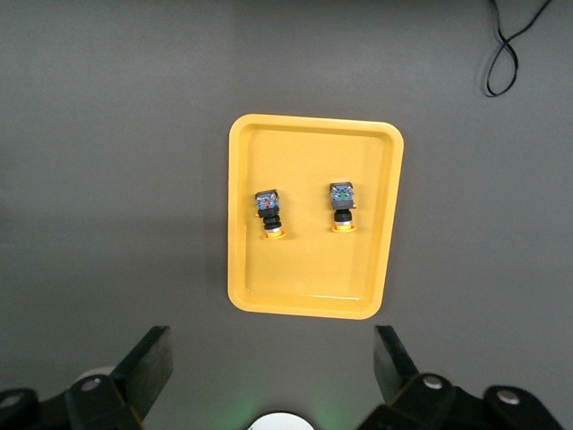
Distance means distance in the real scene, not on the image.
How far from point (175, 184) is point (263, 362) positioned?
375 millimetres

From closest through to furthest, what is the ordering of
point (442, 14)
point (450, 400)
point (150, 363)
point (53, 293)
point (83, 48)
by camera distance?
point (450, 400) → point (150, 363) → point (442, 14) → point (83, 48) → point (53, 293)

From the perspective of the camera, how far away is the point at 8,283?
65.0 cm

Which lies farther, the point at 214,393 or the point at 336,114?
the point at 214,393

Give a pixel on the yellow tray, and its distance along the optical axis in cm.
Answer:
(313, 278), 61.3 cm

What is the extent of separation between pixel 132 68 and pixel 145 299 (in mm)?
401

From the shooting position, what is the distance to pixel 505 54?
50.3 cm

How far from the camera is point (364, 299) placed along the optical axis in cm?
60.9

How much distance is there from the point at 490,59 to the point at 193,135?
1.523 feet

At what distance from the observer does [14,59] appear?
1.784 feet

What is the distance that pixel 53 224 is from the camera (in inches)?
24.14

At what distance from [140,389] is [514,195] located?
0.61 meters

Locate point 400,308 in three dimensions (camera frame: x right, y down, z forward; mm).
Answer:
(201, 166, 621)

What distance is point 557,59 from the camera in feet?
1.65

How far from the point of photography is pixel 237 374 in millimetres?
678

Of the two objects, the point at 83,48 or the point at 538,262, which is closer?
the point at 83,48

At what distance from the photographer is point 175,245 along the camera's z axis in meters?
0.61

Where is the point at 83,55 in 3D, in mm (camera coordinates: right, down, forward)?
(-321, -250, 536)
